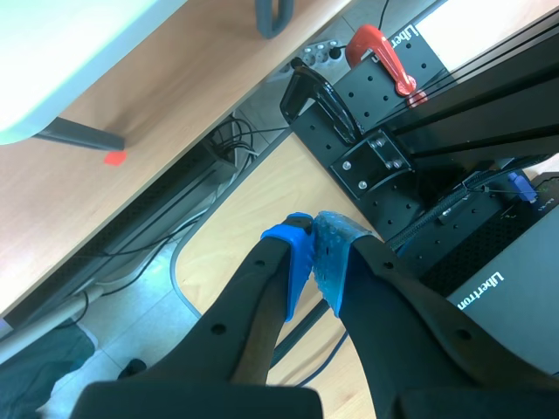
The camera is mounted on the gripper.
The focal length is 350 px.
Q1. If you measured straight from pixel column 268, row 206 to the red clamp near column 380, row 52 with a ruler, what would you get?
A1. ~22.1cm

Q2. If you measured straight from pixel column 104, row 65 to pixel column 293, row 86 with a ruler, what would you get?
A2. ~27.7cm

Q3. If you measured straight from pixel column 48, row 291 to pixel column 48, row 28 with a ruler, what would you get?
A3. ~52.3cm

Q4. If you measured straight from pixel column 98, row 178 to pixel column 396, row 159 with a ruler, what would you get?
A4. ~35.5cm

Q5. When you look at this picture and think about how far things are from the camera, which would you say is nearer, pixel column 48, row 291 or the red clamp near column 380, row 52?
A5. the red clamp near column 380, row 52

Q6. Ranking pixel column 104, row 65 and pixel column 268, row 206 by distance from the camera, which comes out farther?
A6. pixel column 268, row 206

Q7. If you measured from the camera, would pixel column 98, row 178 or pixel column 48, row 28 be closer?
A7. pixel column 48, row 28

